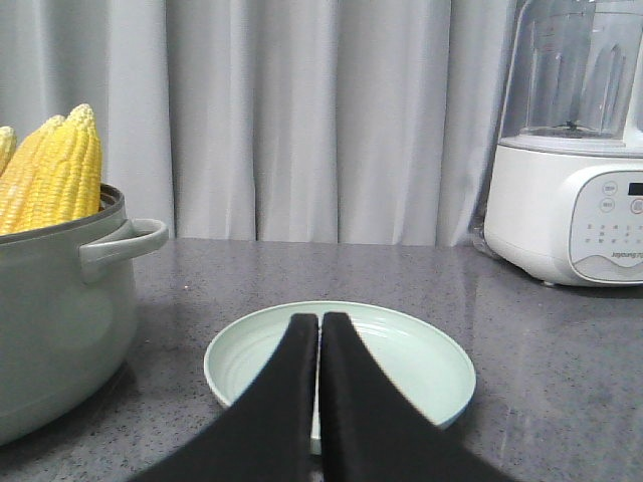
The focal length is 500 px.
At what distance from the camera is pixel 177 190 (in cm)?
77.0

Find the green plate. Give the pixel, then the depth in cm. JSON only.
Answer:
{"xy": [403, 355], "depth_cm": 41.7}

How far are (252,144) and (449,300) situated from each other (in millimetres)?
373

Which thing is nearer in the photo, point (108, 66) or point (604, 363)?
point (604, 363)

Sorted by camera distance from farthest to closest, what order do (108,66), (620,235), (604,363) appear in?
(108,66), (620,235), (604,363)

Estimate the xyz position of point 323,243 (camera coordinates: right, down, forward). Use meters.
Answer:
(0.001, 0.029, 0.787)

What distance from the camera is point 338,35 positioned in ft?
2.318

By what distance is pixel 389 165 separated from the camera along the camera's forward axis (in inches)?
30.56

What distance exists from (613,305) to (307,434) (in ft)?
2.005

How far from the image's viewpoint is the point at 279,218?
792 millimetres

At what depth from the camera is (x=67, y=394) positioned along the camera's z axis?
311 millimetres

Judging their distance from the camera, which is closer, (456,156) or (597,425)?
(597,425)

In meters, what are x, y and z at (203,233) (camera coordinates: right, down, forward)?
(-0.186, 0.013, 0.784)

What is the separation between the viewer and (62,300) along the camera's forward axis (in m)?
0.301

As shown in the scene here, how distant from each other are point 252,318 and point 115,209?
0.512ft

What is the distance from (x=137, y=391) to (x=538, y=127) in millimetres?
601

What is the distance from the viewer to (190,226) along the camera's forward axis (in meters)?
0.778

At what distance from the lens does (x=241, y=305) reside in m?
0.534

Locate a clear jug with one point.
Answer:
(572, 85)
